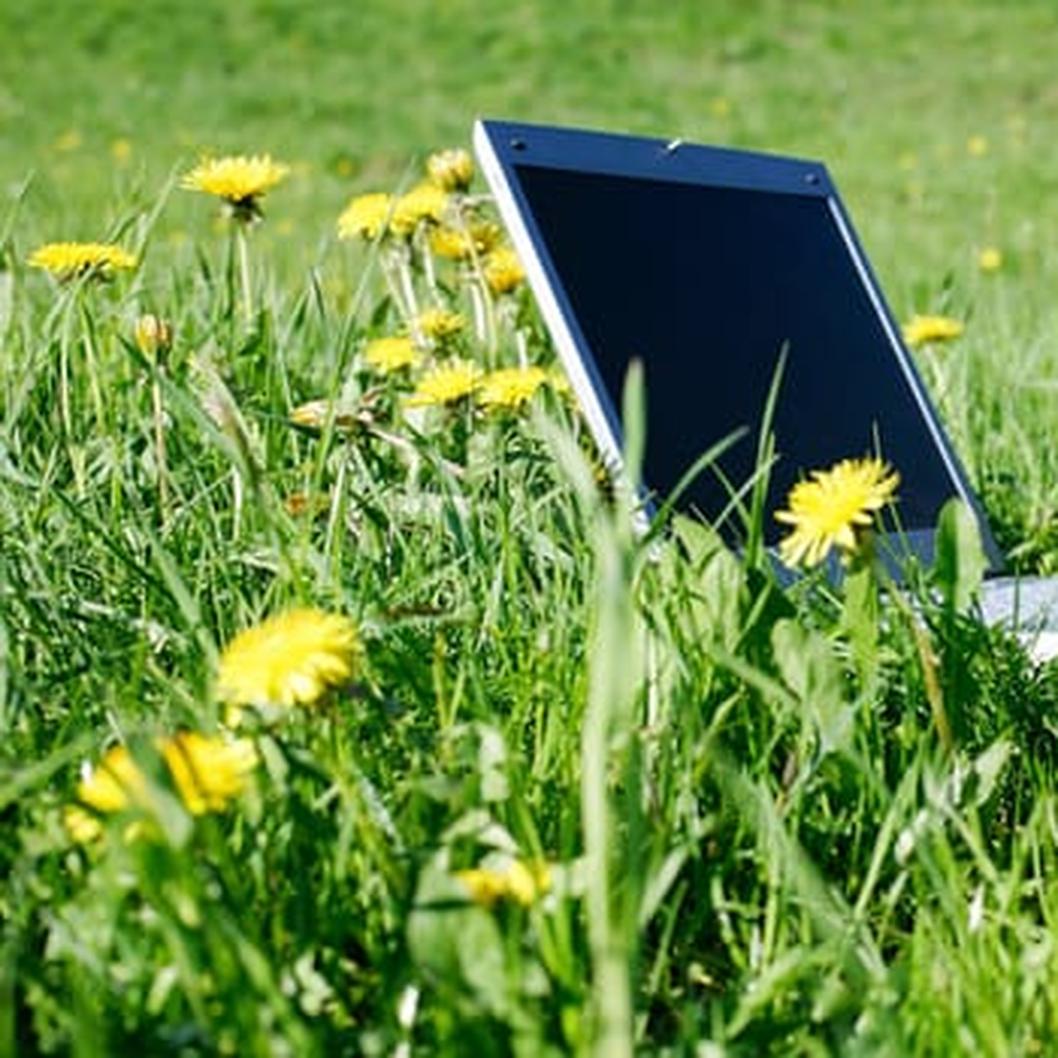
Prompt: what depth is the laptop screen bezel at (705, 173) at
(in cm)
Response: 135.7

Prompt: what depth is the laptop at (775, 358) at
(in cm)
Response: 131.6

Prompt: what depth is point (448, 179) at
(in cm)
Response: 137.6

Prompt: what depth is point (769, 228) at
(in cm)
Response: 138.1

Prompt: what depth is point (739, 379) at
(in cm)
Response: 127.9

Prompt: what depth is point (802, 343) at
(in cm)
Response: 134.2

